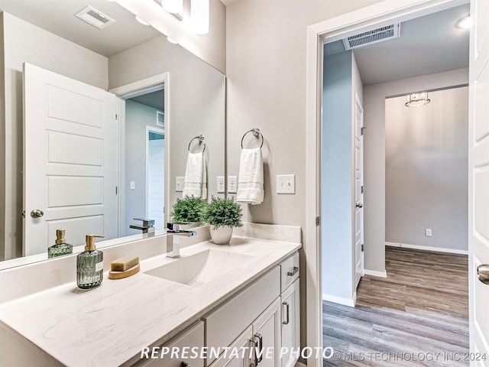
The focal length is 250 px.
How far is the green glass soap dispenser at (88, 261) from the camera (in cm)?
82.0
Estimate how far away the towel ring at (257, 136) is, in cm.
160.0
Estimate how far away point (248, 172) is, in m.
1.521
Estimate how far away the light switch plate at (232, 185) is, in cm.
172.2
